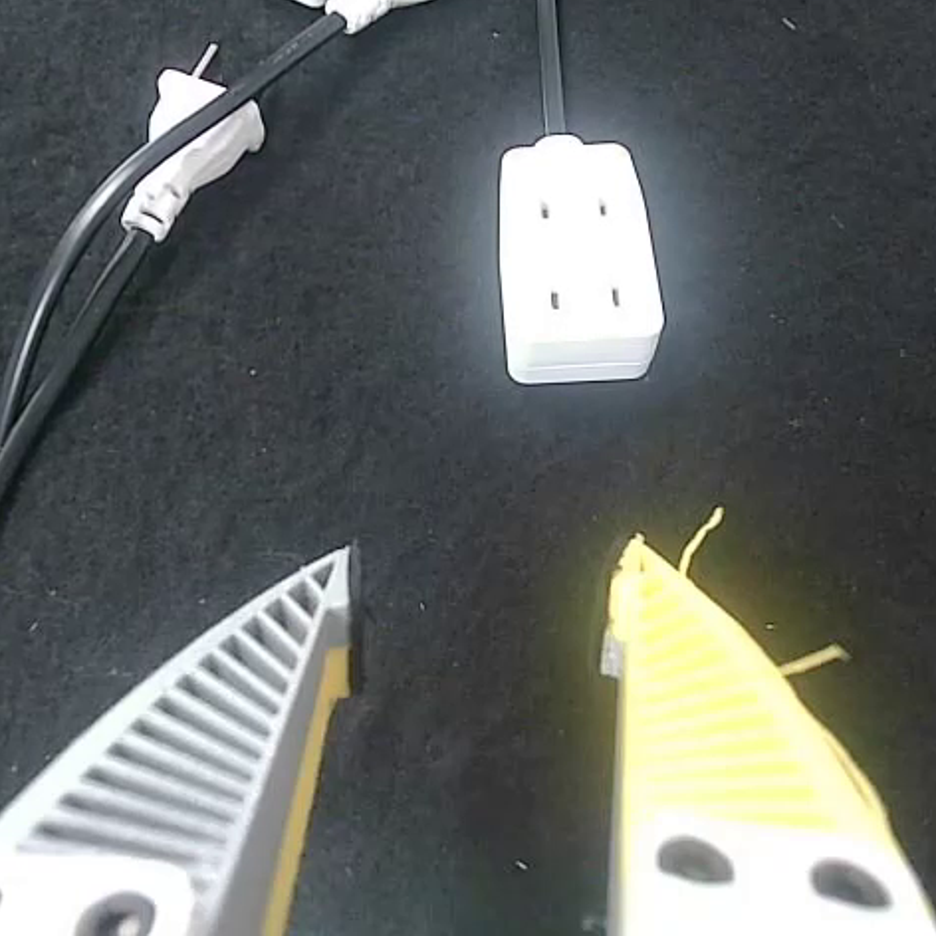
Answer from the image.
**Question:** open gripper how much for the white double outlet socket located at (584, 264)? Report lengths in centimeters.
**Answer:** I'd put it at 3.0 cm.

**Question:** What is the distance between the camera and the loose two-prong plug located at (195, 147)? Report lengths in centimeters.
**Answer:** 19.5 cm from the camera.

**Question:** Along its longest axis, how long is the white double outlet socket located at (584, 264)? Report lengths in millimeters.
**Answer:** Probably 54 mm.

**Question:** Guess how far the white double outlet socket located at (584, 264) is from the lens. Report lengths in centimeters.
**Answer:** Somewhere near 17.6 cm.

